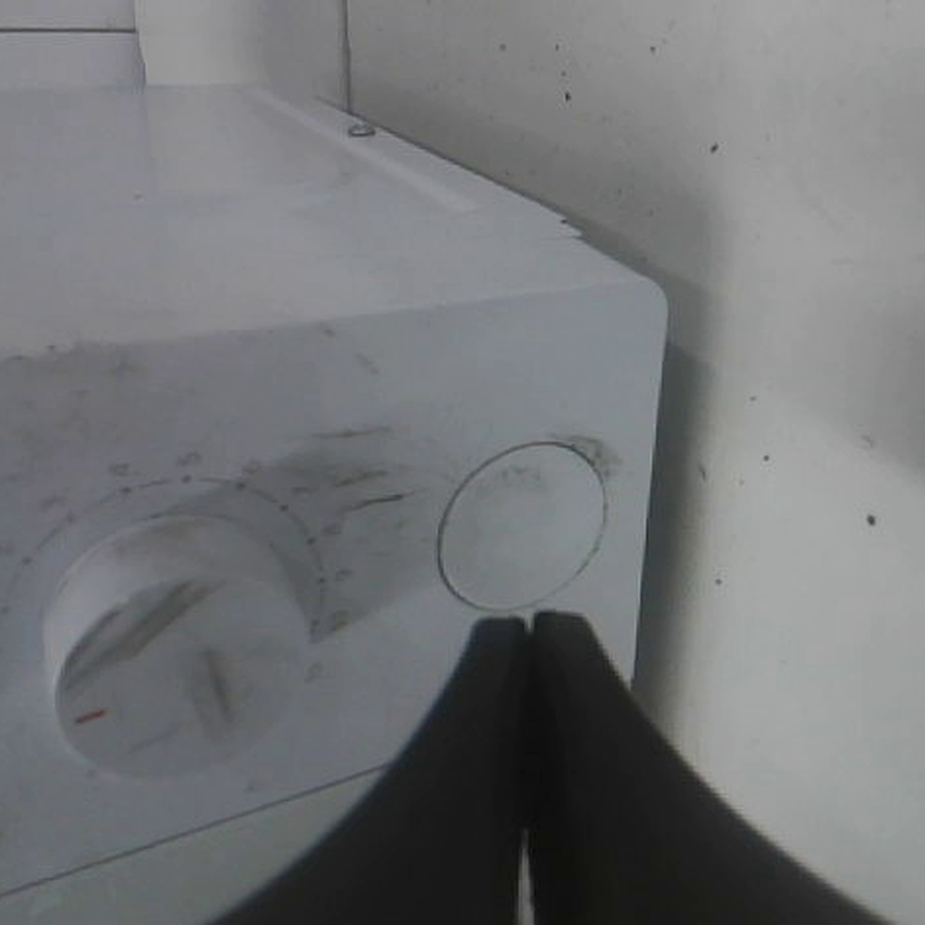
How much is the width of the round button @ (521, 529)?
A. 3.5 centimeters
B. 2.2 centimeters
A. 3.5 centimeters

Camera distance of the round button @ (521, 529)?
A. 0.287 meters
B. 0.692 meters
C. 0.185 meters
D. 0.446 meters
C. 0.185 meters

